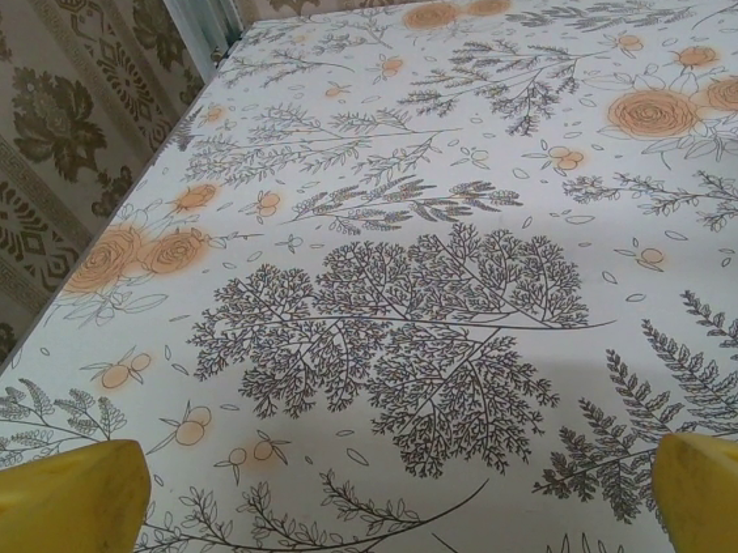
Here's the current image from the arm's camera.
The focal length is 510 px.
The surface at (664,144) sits 22.5 centimetres from the camera.
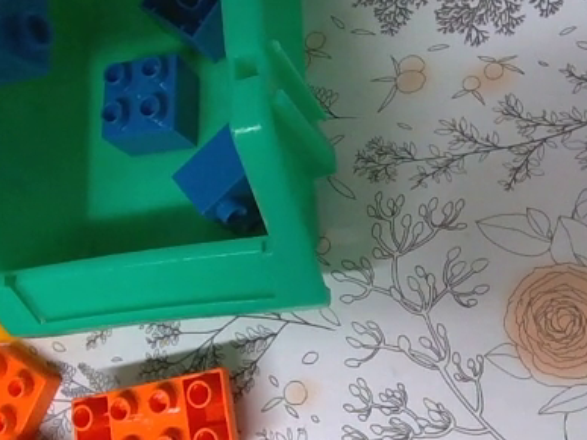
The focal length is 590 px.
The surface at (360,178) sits 22.3 centimetres from the camera.
